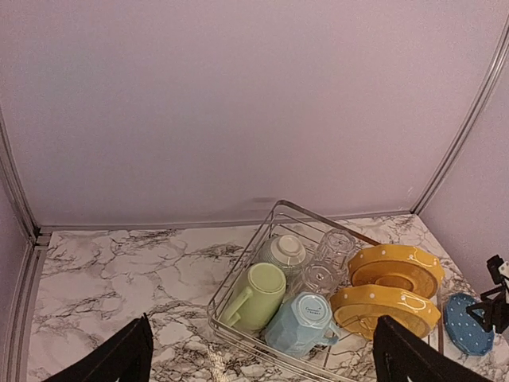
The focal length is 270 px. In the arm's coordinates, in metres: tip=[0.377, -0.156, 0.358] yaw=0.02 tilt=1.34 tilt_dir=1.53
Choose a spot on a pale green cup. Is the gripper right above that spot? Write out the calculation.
Pale green cup: pixel (258, 290)
Going straight down, the gripper lands: below the picture
Gap right in the picture ≈ 0.051 m
Gap up in the picture ≈ 0.162 m
Picture right, in the arm's axes = (cos(yaw), sin(yaw)) = (cos(0.02), sin(0.02)) = (1.000, 0.020)
Picture up, in the arm's axes = (-sin(yaw), cos(yaw)) = (-0.020, 1.000)
Move = gap right × picture right + gap up × picture up = 0.051 × (1.000, 0.020) + 0.162 × (-0.020, 1.000) = (0.048, 0.163) m
New position = tip + move = (0.377, -0.156) + (0.048, 0.163) = (0.425, 0.007) m
Length of the move = √(0.048² + 0.163²) = 0.170 m
Lined up (within 0.02 m)? 0.170 ≥ 0.02, so no
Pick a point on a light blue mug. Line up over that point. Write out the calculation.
Light blue mug: pixel (299, 326)
Going straight down, the gripper lands: below the picture
Gap right in the picture ≈ 0.105 m
Gap up in the picture ≈ 0.108 m
Picture right, in the arm's axes = (cos(yaw), sin(yaw)) = (cos(0.02), sin(0.02)) = (1.000, 0.020)
Picture up, in the arm's axes = (-sin(yaw), cos(yaw)) = (-0.020, 1.000)
Move = gap right × picture right + gap up × picture up = 0.105 × (1.000, 0.020) + 0.108 × (-0.020, 1.000) = (0.103, 0.110) m
New position = tip + move = (0.377, -0.156) + (0.103, 0.110) = (0.480, -0.046) m
Length of the move = √(0.103² + 0.110²) = 0.151 m
Already lined up (within 0.02 m)? 0.151 ≥ 0.02, so no
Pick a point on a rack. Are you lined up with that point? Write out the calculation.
Rack: pixel (329, 364)
Going straight down, the gripper lands: below the picture
Gap right in the picture ≈ 0.211 m
Gap up in the picture ≈ 0.093 m
Picture right, in the arm's axes = (cos(yaw), sin(yaw)) = (cos(0.02), sin(0.02)) = (1.000, 0.020)
Picture up, in the arm's axes = (-sin(yaw), cos(yaw)) = (-0.020, 1.000)
Move = gap right × picture right + gap up × picture up = 0.211 × (1.000, 0.020) + 0.093 × (-0.020, 1.000) = (0.209, 0.097) m
New position = tip + move = (0.377, -0.156) + (0.209, 0.097) = (0.586, -0.059) m
Length of the move = √(0.209² + 0.097²) = 0.230 m
Lined up (within 0.02 m)? 0.230 ≥ 0.02, so no
